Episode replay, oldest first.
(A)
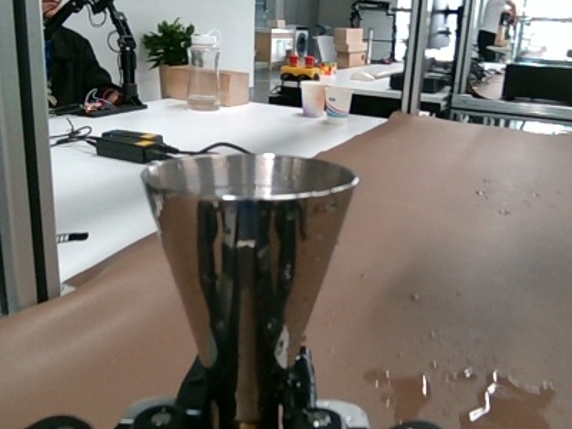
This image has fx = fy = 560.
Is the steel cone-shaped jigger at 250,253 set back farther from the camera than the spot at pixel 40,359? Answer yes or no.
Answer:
no
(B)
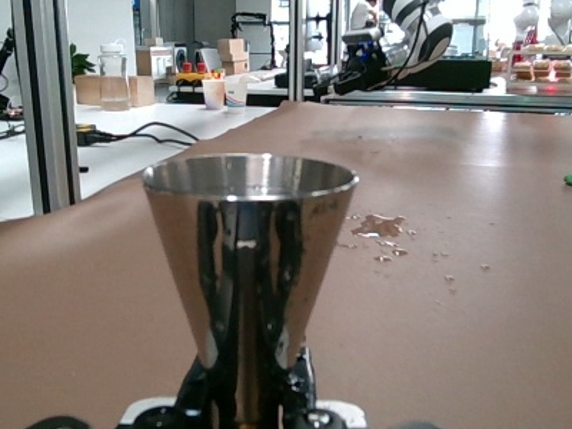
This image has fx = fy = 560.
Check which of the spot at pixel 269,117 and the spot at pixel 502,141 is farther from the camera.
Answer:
the spot at pixel 269,117
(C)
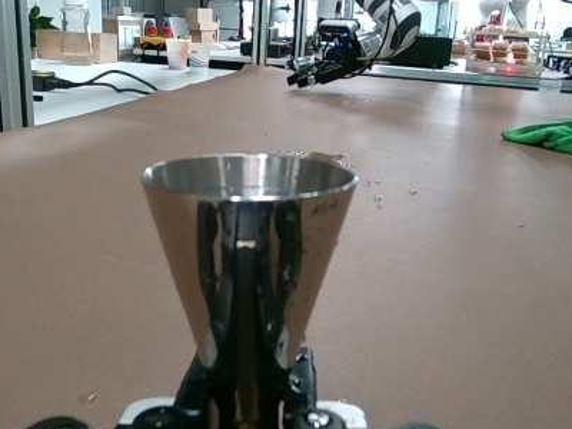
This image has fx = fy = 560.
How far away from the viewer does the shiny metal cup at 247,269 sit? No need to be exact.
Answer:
about 102 mm
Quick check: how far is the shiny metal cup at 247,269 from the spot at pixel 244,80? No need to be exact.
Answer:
about 1348 mm
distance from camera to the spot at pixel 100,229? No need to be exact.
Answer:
about 408 mm
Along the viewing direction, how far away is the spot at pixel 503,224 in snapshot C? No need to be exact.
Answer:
about 483 mm
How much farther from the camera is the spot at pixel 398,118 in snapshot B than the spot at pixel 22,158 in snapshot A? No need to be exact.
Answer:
1052 mm
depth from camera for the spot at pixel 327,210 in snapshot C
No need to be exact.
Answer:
about 103 mm
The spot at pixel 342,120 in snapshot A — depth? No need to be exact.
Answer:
about 1361 mm
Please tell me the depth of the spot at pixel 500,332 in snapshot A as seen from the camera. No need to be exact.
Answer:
about 454 mm
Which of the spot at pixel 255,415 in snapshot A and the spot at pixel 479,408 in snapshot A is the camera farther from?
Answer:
the spot at pixel 479,408 in snapshot A
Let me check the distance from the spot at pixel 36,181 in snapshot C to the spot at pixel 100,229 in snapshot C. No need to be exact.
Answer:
about 141 mm
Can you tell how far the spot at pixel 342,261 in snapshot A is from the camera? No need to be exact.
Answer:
about 575 mm
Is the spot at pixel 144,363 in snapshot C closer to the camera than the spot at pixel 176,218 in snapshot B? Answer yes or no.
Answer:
no
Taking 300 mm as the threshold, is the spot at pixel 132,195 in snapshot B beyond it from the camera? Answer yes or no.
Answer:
yes
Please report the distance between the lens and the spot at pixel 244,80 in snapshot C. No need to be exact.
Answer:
about 1400 mm
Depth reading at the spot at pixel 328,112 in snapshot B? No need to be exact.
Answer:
about 1550 mm
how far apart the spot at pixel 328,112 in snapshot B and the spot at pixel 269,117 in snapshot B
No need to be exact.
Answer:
about 208 mm
